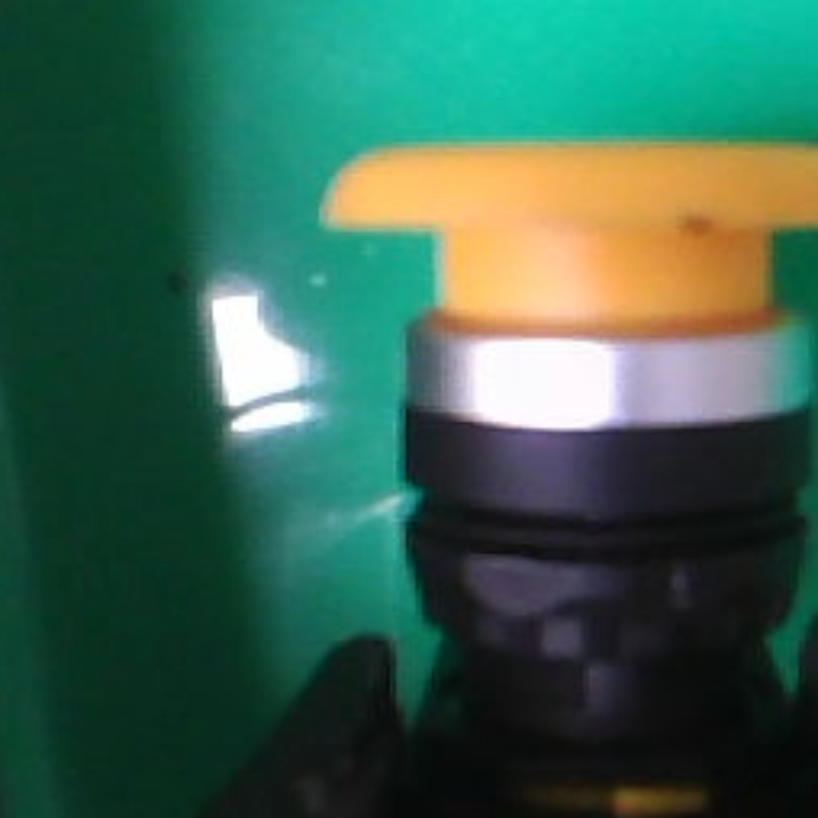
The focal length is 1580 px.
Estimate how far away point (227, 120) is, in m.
0.16
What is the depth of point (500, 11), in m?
0.16
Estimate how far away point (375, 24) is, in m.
0.16
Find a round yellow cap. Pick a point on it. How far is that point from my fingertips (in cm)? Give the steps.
Where the fingertips would meet: at (629, 755), depth ≈ 11.7 cm
Round yellow cap: at (568, 236), depth ≈ 9.4 cm
Forward = object depth − fingertip depth = 9.4 − 11.7 = -2.3 cm
Right of the fingertips ≈ -0.4 cm
Down from the fingertips ≈ -3.7 cm
Total distance = √(forward² + right² + down²) = √((-2.3)² + (-0.4)² + (-3.7)²) = 4.4 cm
